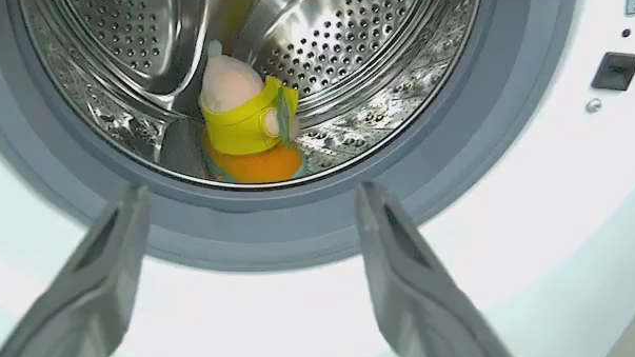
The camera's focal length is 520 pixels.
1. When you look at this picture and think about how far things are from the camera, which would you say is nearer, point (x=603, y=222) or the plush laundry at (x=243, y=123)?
That would be point (x=603, y=222).
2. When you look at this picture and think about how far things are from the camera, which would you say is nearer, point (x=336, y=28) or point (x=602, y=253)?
That would be point (x=602, y=253).
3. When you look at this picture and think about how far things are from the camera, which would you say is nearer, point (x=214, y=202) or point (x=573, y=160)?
That would be point (x=573, y=160).
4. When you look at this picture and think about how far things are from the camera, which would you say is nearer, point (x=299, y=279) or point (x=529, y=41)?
That would be point (x=529, y=41).
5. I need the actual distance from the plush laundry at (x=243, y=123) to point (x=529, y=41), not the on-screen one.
Straight line: 29.5 cm.
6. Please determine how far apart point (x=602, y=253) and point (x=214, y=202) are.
roughly 28.1 cm
